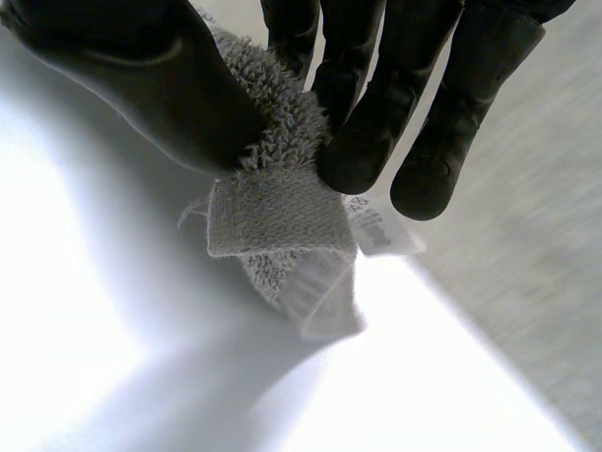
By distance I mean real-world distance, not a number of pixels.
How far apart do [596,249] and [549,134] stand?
0.540 ft

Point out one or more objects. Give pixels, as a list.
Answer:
- care label (380, 228)

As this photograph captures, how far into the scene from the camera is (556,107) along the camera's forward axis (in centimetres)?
51.2

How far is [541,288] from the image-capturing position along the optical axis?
21.72 inches

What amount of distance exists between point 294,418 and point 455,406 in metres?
0.224

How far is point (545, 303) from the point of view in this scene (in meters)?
0.551

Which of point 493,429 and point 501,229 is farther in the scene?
point 501,229

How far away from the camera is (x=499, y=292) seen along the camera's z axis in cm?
58.3

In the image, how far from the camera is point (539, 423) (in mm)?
525

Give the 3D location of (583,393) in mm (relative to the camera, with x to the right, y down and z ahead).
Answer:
(393, 233, 541)

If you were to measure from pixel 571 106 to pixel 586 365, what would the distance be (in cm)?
35.2

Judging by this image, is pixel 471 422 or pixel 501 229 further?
pixel 501 229

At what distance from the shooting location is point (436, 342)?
513mm

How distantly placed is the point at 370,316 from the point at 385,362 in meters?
0.061

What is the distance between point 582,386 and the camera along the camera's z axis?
0.541 metres

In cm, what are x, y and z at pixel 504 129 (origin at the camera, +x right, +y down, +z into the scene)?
(29.0, -13.7, 54.9)

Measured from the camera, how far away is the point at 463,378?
0.489 meters
